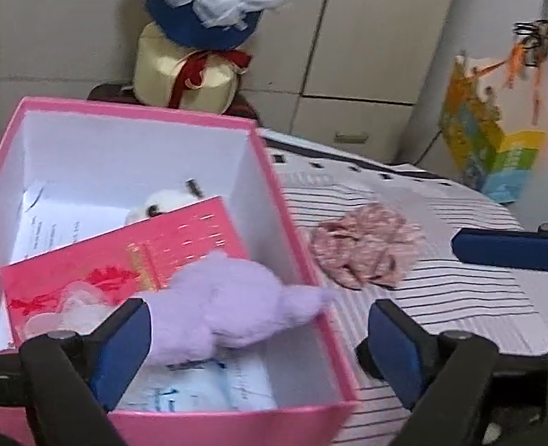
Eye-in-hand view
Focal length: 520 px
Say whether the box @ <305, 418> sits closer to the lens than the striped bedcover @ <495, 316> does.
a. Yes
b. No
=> a
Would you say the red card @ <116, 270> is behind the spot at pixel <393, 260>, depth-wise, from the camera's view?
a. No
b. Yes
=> a
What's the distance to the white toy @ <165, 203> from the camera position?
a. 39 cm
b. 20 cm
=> a
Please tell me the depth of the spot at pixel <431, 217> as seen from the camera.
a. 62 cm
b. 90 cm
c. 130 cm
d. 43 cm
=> a
